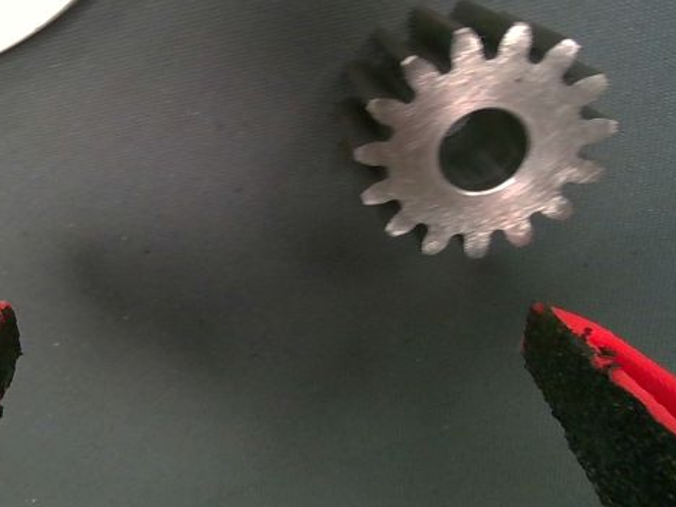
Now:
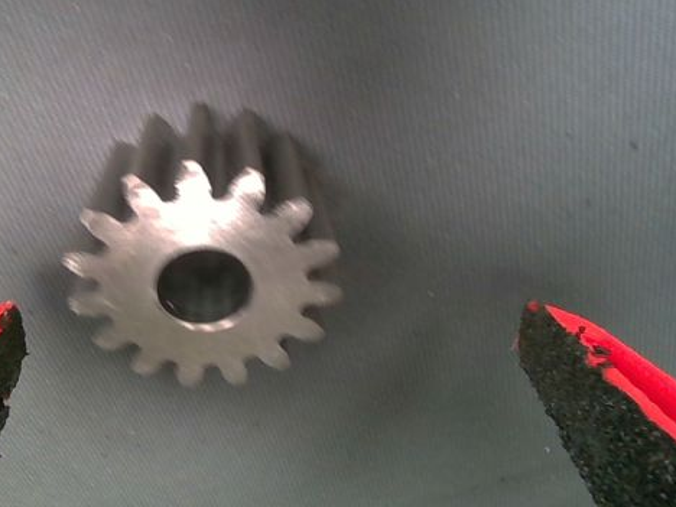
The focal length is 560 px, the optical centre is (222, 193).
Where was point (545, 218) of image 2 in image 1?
out of view
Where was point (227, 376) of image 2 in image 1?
[467, 245]
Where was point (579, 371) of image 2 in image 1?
on the gripper
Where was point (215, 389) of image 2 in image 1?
[382, 297]
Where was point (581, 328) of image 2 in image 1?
on the gripper
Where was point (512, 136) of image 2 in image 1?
out of view
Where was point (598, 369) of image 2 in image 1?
on the gripper
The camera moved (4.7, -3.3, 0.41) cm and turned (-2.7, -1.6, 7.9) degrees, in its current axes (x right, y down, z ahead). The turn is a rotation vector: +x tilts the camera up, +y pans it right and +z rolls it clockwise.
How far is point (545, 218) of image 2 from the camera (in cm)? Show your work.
Match in image 1: out of view, so can't triangulate
Depth ≈ 10.9 cm
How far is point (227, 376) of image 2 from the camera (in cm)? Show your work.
Match in image 1: (467, 245)
Lens distortion: small
Without the rotation = (467, 245) rotated by (2.7, 1.6, -7.9) degrees = (488, 183)
Shift in x = 488 - 227 = 261 px
Pixels from centre = 488 - 222 = 266 px
Depth = (focal length · move right - pixels from centre · move ahead) / shift = (560 · 4.7 - 266 · 0.41) / 261 = (2632 - 109.06) / 261 = 2522.94 / 261 = 9.7 cm
